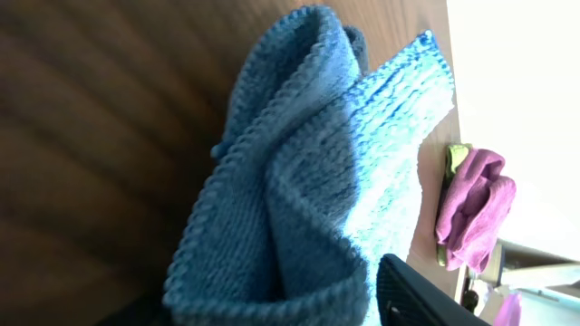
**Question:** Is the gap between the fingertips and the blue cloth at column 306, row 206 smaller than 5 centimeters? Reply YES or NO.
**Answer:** YES.

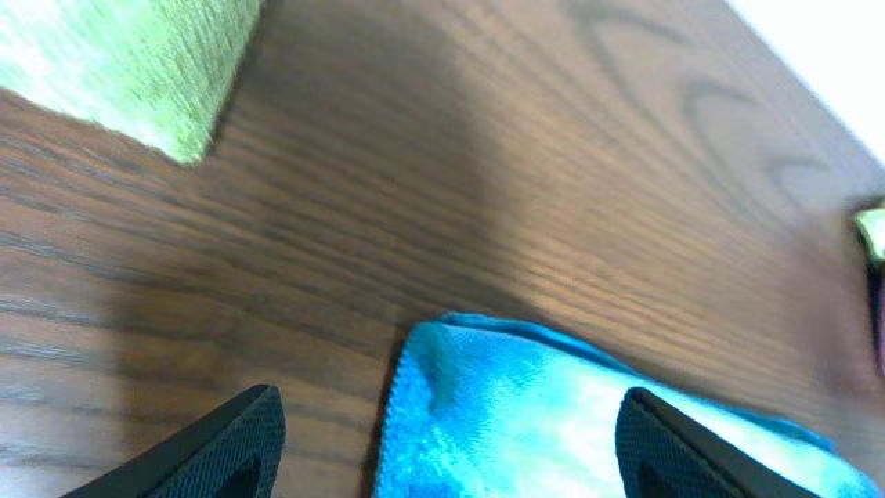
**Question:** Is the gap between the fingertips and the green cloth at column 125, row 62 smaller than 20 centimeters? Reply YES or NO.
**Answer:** YES.

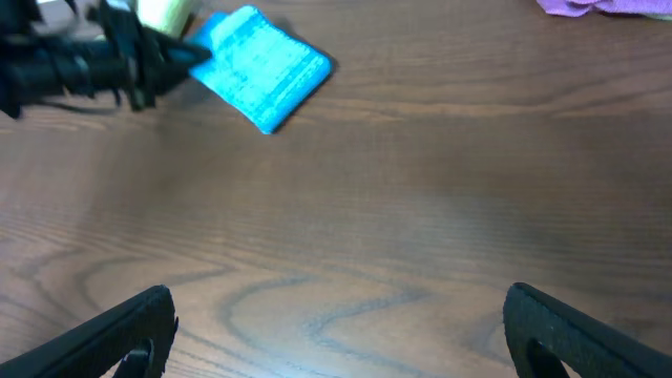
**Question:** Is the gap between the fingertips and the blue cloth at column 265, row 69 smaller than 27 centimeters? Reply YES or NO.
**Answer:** NO.

